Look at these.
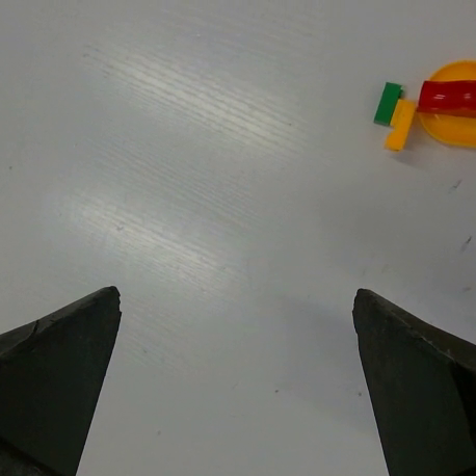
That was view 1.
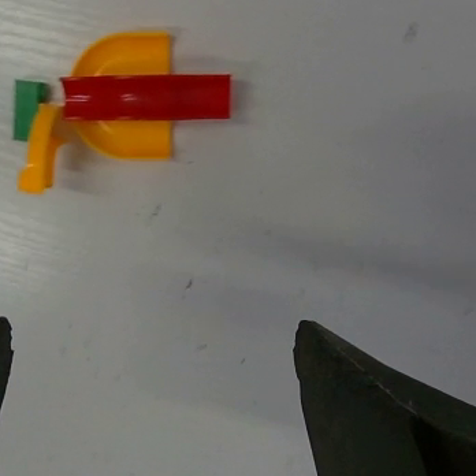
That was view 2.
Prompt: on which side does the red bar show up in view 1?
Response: Right

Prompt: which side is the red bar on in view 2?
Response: Left

